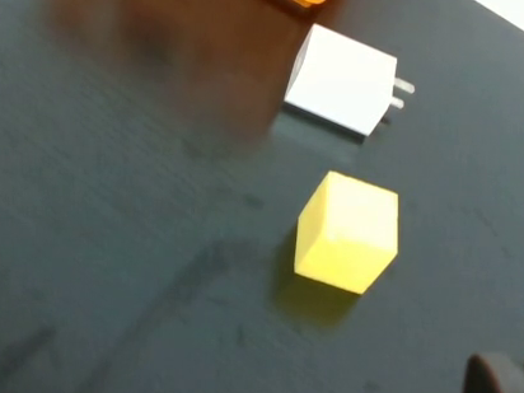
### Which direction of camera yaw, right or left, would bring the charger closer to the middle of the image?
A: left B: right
B

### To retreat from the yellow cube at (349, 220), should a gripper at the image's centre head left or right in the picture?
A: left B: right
A

